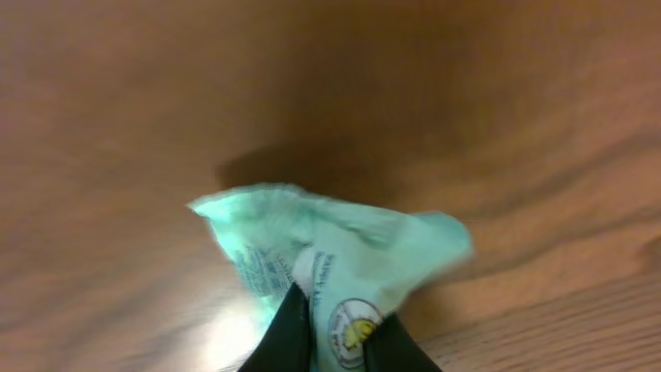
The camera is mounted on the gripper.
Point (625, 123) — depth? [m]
0.126 m, roughly.
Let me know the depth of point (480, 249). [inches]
Its depth is about 5.1 in.
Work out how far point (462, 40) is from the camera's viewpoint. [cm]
12.1 cm from the camera.
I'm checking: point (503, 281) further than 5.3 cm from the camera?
yes
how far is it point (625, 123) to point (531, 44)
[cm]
It's about 4.8 cm.
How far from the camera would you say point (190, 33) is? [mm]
Depth: 119 mm.
